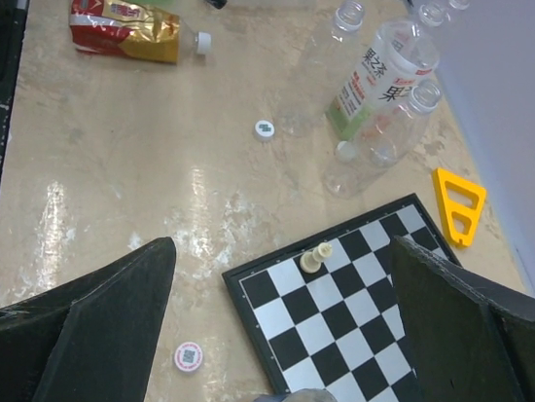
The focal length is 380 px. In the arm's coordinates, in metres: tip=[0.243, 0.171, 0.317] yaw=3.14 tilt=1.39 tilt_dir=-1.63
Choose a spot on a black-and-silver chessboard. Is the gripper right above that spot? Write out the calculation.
Black-and-silver chessboard: at (326, 328)
Spot straight below the gripper: (194, 349)
Error right in the image ≈ 0.144 m
Error up in the image ≈ 0.028 m
Image right, in the arm's axes = (cos(yaw), sin(yaw)) = (cos(3.14), sin(3.14)) = (-1.000, 0.002)
Image up, in the arm's axes = (-sin(yaw), cos(yaw)) = (-0.002, -1.000)
Move = error right * image right + error up * image up = 0.144 * (-1.000, 0.002) + 0.028 * (-0.002, -1.000) = (-0.144, -0.028) m
Target = tip + move = (0.243, 0.171) + (-0.144, -0.028) = (0.099, 0.143) m
Length of the move = sqrt((-0.144)^2 + (-0.028)^2) = 0.147 m
Lined up (within 0.02 m)? 0.147 >= 0.02, so no
